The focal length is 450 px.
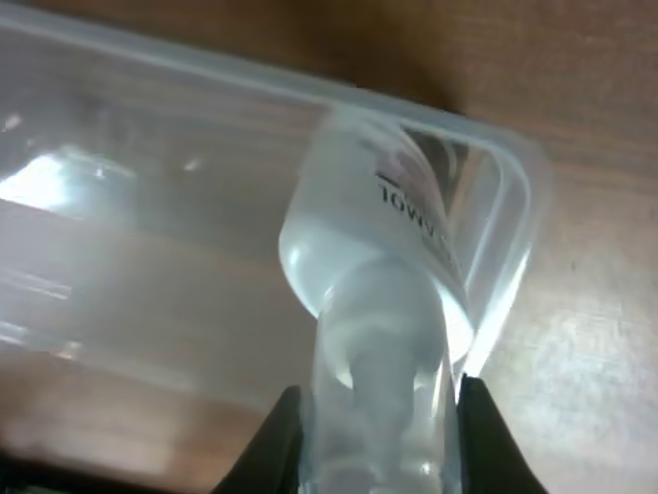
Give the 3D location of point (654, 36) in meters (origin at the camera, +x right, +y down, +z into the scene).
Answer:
(0.149, -0.097, 0.194)

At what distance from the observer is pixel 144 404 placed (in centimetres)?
35.0

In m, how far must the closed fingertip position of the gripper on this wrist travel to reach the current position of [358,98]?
0.175

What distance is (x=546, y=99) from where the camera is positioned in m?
0.213

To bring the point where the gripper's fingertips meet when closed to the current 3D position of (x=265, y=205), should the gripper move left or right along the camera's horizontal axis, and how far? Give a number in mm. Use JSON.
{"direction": "left", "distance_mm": 42}

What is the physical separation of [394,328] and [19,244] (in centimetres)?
31.1

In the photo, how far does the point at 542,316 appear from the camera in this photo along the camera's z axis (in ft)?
0.852

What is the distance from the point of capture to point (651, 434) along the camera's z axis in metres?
0.279

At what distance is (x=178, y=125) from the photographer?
25.3 cm

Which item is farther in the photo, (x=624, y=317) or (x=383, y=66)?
(x=624, y=317)

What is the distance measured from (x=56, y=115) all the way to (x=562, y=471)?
1.318 ft

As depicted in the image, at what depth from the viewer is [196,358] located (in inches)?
12.67

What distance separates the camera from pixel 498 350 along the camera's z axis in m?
0.275

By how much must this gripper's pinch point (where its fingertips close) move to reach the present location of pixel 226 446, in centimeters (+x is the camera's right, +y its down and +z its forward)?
(-8.5, 12.3, 26.0)

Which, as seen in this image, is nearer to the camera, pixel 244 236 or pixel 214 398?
pixel 244 236

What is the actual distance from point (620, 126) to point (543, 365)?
0.148m

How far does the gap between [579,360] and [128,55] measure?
316 mm

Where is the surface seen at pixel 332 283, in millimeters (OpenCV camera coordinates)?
(1, 8, 103)

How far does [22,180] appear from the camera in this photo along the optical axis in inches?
11.28

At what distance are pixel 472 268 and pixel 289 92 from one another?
5.57 inches

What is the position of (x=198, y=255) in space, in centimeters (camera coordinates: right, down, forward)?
(-8.2, 0.6, 28.6)

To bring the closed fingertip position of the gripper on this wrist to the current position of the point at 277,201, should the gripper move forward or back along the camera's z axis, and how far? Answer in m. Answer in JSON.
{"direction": "forward", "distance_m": 0.166}

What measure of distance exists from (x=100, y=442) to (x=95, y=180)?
0.232 m

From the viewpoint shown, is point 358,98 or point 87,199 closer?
point 358,98

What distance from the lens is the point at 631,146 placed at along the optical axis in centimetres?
21.4

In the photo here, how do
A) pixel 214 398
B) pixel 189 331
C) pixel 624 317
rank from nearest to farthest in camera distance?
pixel 624 317
pixel 189 331
pixel 214 398

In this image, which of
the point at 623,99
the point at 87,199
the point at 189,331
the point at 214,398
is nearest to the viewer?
the point at 623,99
